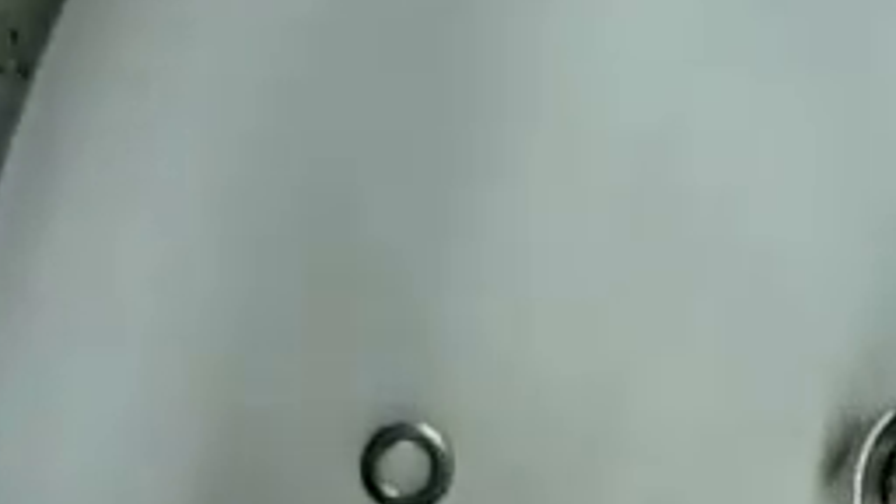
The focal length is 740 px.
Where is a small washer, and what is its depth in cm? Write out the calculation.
Location: (425, 495)
Opposite edges: (362, 467), (453, 467)
Size in the image = 453 - 362 = 91 px
True size ≈ 1.9 cm
Depth = focal length * true size / size in the image = 740 * 1.9 / 91 = 15.5 cm
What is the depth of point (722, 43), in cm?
17.1
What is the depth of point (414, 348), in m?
0.157
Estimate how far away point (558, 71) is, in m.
0.171
